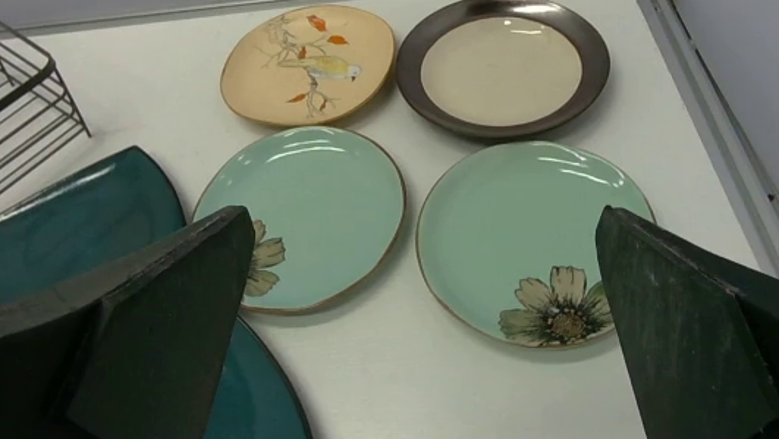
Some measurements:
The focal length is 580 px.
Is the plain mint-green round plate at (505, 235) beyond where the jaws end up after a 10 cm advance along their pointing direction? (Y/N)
Y
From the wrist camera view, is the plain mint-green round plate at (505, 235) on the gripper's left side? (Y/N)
N
